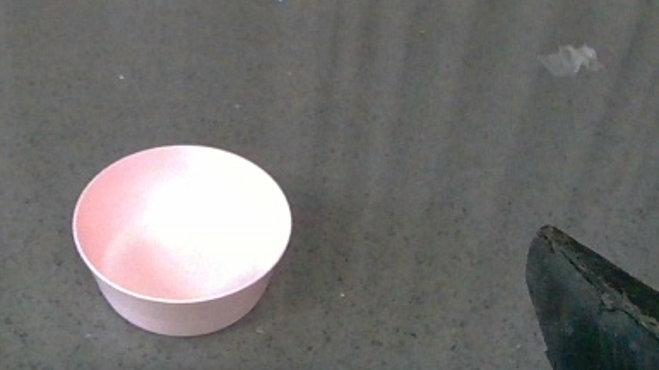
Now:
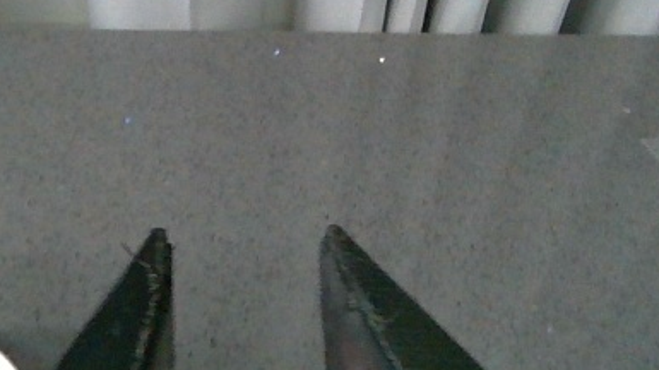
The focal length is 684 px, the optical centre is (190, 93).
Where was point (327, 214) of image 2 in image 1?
[290, 105]
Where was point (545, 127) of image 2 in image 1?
[464, 50]
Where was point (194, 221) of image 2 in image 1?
[188, 110]
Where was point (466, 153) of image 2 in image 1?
[400, 67]
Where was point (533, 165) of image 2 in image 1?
[451, 74]
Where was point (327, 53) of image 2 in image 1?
[294, 5]
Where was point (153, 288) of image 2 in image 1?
on the gripper
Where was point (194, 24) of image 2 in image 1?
out of view
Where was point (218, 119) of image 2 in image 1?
[206, 48]
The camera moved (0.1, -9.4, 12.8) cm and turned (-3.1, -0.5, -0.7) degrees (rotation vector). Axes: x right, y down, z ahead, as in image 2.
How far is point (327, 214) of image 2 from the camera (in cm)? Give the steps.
Same point in image 1: (290, 105)
Lens distortion: small
Corrected for the turn = (290, 105) rotated by (3.1, 0.5, 0.7) degrees = (296, 69)
Disparity in y = 69 - 214 = -145 px
Pixels from centre = 69 - 93 = -24 px
Depth = (focal length × move down - pixels from centre × move ahead) / disparity = (684 × (-9.4) - (-24) × 12.8) / (-145) = (-6429.6 - (-307.2)) / (-145) = -6122.4 / (-145) = 42.2 cm
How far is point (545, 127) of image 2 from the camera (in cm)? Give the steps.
Same point in image 1: (464, 50)
Lens distortion: small
Corrected for the turn = (464, 50) rotated by (3.1, 0.5, 0.7) degrees = (473, 16)
Disparity in y = 16 - 127 = -111 px
Pixels from centre = 16 - 93 = -77 px
Depth = (focal length × move down - pixels from centre × move ahead) / disparity = (684 × (-9.4) - (-77) × 12.8) / (-111) = (-6429.6 - (-985.6)) / (-111) = -5444 / (-111) = 49.0 cm
